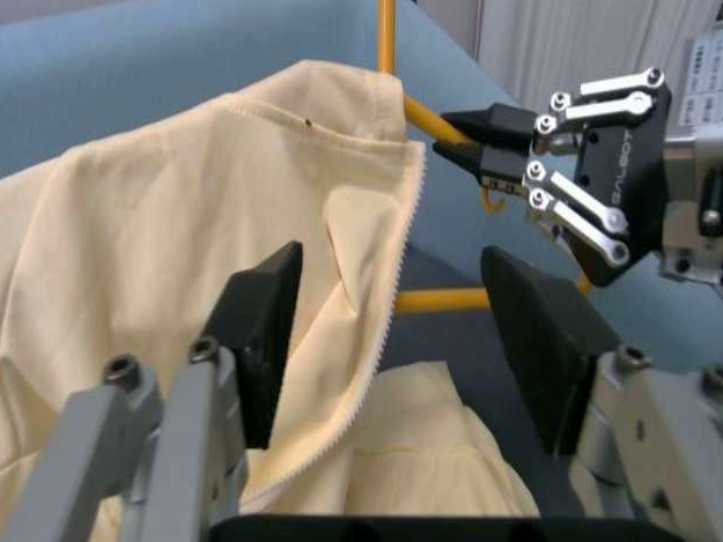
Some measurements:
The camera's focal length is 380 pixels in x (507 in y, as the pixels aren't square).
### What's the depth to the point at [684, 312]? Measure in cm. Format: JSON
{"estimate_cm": 41.7}

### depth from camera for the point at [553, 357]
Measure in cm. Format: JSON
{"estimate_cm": 10.0}

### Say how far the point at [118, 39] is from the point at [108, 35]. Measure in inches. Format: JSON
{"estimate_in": 0.5}

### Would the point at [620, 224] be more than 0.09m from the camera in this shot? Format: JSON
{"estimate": true}

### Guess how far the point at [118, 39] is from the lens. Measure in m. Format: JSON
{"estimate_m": 0.483}

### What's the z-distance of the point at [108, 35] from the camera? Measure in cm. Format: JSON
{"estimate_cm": 47.8}

